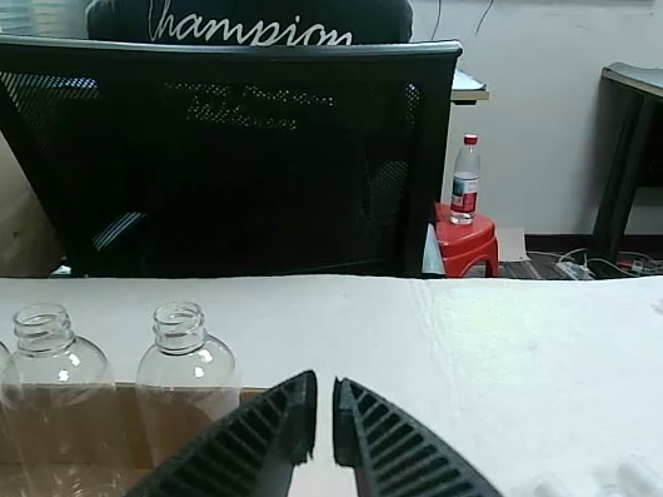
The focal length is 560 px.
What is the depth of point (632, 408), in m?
0.344
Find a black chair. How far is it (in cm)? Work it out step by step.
Location: (225, 150)
Edge pixels: (13, 152), (442, 164)
Apparent size = sqrt((442 - 13)**2 + (164 - 152)**2) = 429 px
Real size ~ 45.4 cm
Depth = focal length * real size / apparent size = 560 * 45.4 / 429 = 59.3 cm
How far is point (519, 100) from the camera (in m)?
2.020
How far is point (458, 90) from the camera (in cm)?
156.4
